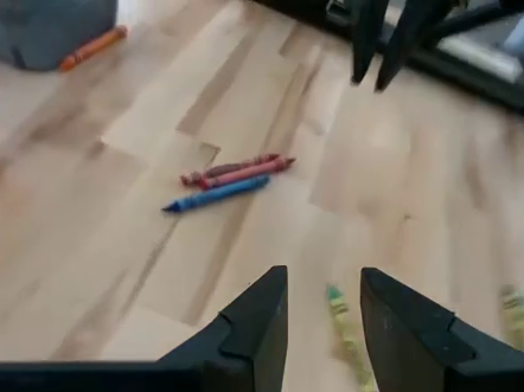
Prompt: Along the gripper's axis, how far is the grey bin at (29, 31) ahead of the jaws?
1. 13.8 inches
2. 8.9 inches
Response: 2

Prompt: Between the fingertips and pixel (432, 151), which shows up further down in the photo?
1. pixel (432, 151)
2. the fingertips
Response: 2

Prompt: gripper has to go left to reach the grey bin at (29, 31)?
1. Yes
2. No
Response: 1

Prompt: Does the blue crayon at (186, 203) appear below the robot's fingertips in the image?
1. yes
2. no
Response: 2

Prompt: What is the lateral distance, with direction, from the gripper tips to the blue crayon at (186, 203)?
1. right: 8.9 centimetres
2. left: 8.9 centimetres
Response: 2

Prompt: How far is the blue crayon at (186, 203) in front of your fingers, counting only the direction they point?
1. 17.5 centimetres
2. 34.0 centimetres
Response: 1

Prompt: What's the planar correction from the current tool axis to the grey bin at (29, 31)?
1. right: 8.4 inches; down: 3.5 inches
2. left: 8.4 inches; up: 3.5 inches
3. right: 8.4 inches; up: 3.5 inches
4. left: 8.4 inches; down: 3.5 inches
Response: 2

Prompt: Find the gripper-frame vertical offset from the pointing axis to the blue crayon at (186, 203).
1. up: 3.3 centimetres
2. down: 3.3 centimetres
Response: 2

